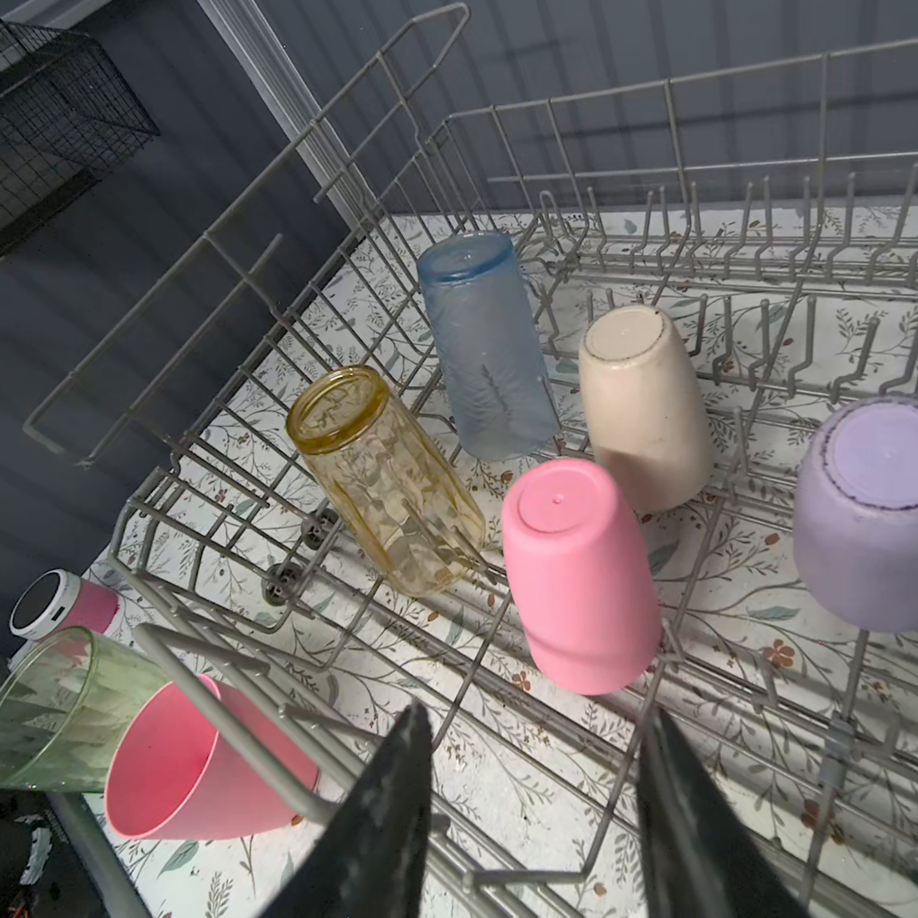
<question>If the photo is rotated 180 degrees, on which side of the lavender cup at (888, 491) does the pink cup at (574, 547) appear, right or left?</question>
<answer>right</answer>
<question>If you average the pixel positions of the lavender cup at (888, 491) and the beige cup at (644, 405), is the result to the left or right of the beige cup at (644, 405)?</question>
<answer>right</answer>
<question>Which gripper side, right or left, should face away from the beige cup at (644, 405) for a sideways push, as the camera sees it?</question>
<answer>left</answer>
